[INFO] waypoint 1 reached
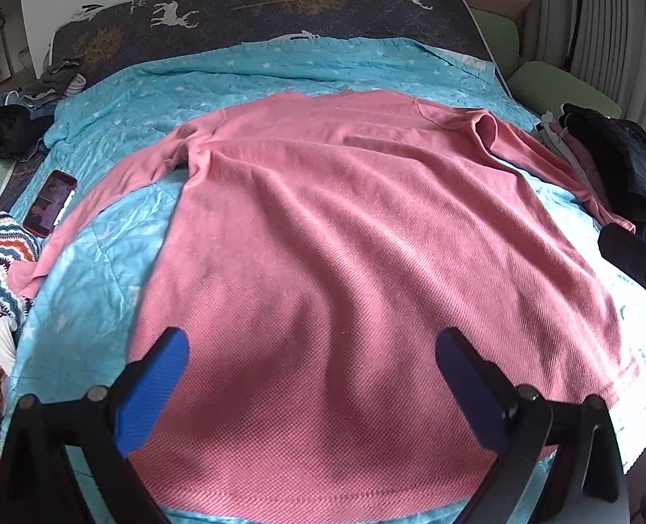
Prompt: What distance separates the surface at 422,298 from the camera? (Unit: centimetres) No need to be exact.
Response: 17 cm.

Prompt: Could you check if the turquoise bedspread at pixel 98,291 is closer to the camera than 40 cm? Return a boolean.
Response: True

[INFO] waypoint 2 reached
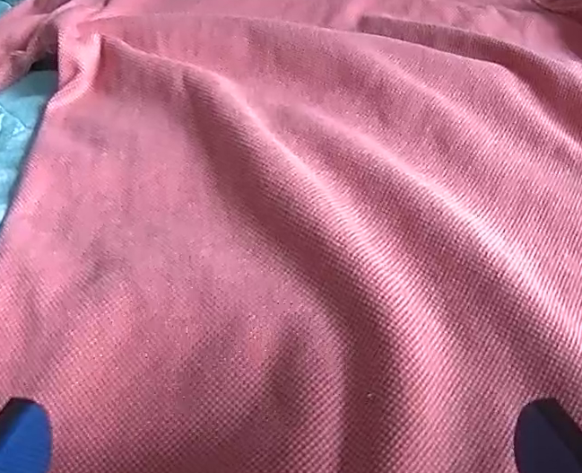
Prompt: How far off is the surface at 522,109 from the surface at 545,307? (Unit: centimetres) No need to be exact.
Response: 12 cm.

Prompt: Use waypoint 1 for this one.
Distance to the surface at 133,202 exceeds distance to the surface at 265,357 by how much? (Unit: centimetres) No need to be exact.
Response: 12 cm.

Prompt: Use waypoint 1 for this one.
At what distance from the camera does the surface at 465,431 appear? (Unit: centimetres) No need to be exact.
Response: 12 cm.

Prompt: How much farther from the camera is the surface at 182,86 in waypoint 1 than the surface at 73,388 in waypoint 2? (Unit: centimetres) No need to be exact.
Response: 54 cm.

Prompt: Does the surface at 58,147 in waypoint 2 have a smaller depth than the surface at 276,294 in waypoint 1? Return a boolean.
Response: False

